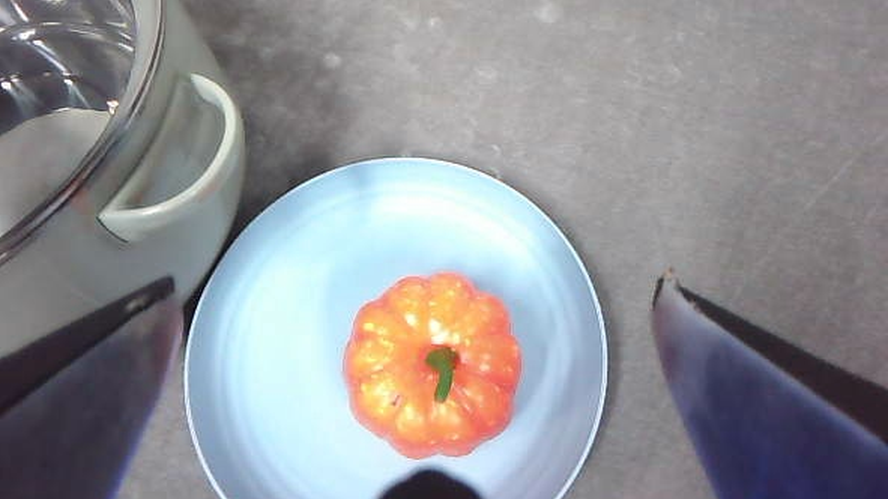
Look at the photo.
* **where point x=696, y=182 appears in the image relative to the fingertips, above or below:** Above
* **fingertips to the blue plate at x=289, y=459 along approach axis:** 13.2 cm
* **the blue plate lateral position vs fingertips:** Left: 6.1 cm
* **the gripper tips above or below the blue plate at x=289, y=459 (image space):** Above
